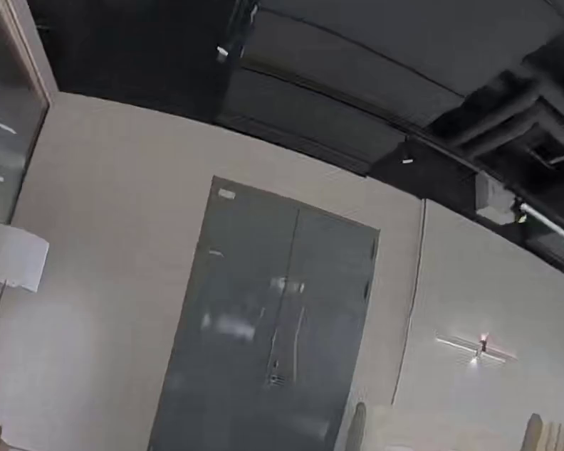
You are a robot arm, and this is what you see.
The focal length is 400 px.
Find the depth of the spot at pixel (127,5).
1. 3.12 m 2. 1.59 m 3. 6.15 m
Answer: 1
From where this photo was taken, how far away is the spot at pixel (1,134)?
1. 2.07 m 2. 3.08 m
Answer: 1
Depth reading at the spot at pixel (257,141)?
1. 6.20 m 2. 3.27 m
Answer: 2
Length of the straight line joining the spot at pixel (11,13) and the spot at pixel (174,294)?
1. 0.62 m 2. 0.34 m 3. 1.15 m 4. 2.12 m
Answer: 4
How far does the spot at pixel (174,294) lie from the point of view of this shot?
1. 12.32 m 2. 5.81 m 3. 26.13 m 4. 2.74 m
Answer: 4
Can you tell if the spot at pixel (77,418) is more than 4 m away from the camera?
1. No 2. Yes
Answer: 1
